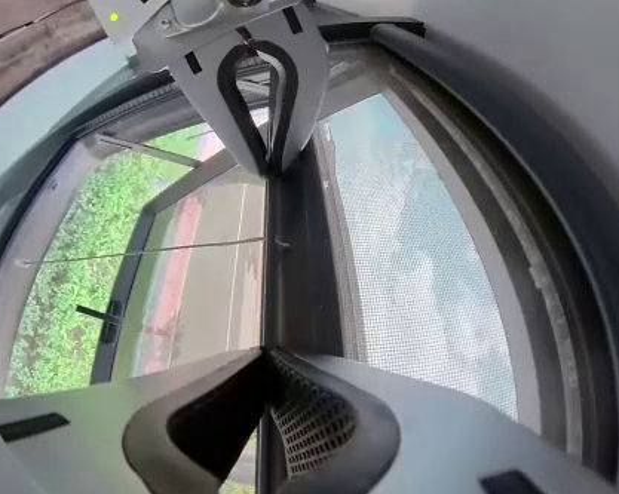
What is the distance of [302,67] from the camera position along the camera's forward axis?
0.360 feet

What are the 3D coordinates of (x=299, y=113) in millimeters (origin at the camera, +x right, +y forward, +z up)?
(-4, 129, 84)

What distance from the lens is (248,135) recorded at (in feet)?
0.438

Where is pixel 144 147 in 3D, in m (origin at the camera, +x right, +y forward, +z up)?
(-0.432, 0.464, 0.270)

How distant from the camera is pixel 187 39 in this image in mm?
85

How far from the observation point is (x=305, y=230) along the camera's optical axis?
136mm

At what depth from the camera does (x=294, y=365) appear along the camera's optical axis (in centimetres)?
8.7

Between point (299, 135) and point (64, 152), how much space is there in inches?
26.12

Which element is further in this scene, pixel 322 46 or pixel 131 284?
pixel 131 284

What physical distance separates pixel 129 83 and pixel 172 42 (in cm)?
47.1

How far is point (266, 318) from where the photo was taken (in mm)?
117

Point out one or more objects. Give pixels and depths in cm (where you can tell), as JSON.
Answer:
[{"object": "mesh", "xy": [425, 257]}, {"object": "bar", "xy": [299, 257], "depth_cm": 13.0}]

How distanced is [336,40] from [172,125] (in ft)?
1.394

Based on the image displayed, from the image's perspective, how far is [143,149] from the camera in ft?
1.524

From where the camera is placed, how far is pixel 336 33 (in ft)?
1.030

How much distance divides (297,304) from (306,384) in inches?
1.89

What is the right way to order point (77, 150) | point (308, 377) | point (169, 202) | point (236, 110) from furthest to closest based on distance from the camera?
point (169, 202), point (77, 150), point (236, 110), point (308, 377)

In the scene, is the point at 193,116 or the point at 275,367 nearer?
the point at 275,367
